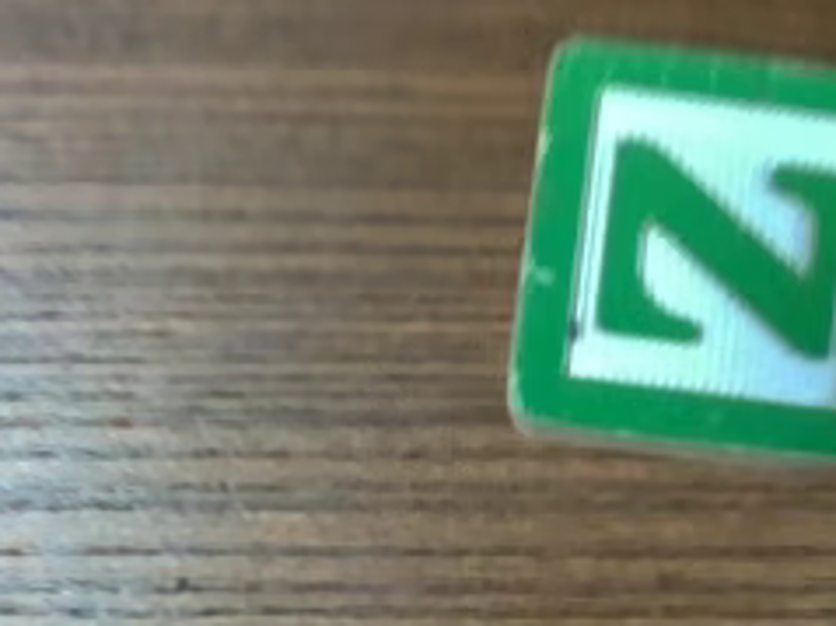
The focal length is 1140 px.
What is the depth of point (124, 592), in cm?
11.9
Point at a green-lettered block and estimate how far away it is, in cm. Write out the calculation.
Location: (715, 285)
Opposite edges: (699, 448), (739, 58)
Size in the image = √((739 - 699)² + (448 - 58)²) = 392 px
Actual size ≈ 3.1 cm
Depth = focal length × actual size / size in the image = 1140 × 3.1 / 392 = 9.0 cm
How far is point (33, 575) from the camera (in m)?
0.119
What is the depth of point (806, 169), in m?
0.090
